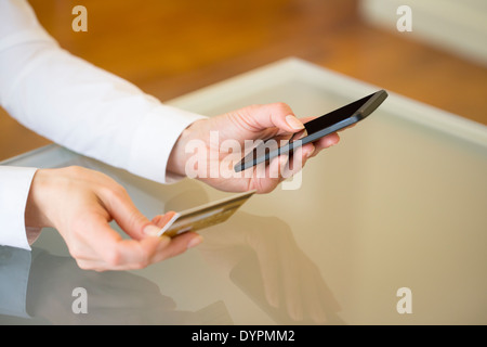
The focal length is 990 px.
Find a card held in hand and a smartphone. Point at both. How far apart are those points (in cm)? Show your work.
Card held in hand: at (205, 215), depth ≈ 72.1 cm
Smartphone: at (313, 130), depth ≈ 79.0 cm
Difference across the image ≈ 10.6 cm
Depth difference = 79.0 − 72.1 = 6.9 cm
Distance = √(difference across the image² + depth difference²) = √(10.6² + 6.9²) = 12.6 cm
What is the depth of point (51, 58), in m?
0.962
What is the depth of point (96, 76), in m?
0.954
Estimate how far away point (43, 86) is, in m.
0.940
